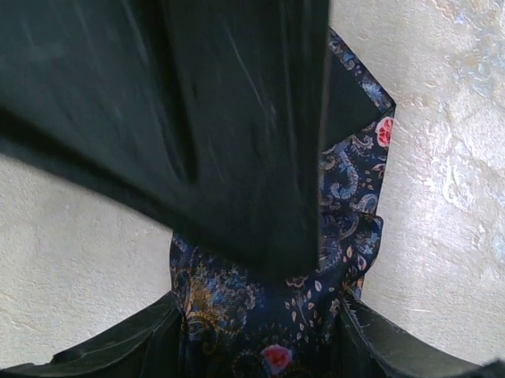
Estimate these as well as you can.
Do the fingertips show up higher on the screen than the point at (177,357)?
yes
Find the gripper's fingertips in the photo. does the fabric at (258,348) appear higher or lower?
lower
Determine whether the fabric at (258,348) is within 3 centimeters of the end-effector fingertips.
no
